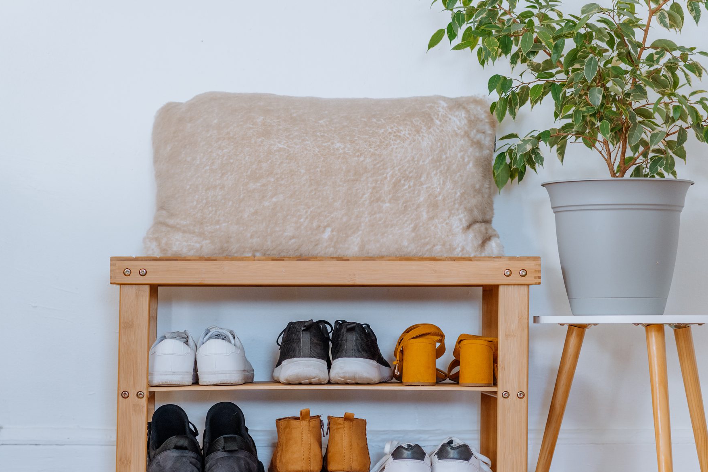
| object width the gray plant pot @ 617,241 | 0.7 ft |
| estimated 3D distance, the tan suede ankle boot @ 297,455 to the gray plant pot @ 617,241 | 2.0 ft |
| the white sneaker @ 459,471 z distance from camera | 5.3 ft |
